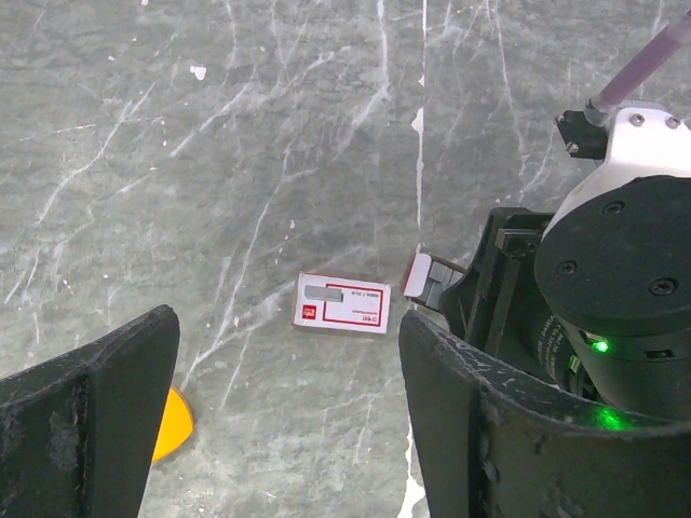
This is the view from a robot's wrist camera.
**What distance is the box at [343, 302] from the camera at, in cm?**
33.7 cm

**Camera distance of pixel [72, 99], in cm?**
31.9 cm

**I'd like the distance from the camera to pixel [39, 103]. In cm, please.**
31.3 cm

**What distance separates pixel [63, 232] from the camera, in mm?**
308 mm

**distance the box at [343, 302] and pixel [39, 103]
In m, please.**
0.261 m

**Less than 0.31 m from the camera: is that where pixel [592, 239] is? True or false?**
True

